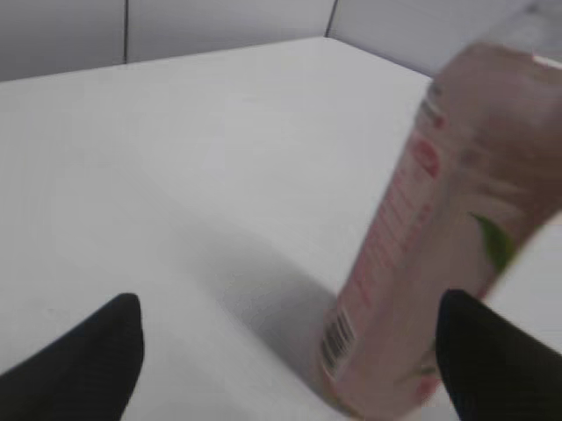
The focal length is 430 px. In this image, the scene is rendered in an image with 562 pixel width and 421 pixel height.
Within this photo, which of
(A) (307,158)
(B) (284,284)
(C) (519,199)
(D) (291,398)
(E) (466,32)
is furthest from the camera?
(E) (466,32)

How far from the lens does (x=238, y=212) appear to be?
1.049ft

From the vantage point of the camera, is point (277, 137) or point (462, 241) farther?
point (277, 137)

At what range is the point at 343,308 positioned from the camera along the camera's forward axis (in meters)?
0.203

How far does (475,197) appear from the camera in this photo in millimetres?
137

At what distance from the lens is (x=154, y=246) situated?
27.4 centimetres

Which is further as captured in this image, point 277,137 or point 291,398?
point 277,137

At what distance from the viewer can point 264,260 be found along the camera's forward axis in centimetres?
28.3

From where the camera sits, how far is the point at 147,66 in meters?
0.512

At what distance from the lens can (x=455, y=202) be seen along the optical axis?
141mm

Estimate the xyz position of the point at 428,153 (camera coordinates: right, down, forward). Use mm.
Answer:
(49, -14, 145)

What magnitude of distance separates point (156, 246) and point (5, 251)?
82 mm

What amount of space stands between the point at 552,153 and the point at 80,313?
0.220 m

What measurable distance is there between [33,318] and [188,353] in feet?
0.257

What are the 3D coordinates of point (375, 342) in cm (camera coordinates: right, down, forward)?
(4.0, 6.3, 18.5)

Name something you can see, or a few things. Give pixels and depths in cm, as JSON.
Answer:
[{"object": "bottle", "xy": [439, 218], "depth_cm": 14.7}]

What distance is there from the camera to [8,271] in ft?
0.776

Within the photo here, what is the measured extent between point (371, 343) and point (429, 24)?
64.0cm
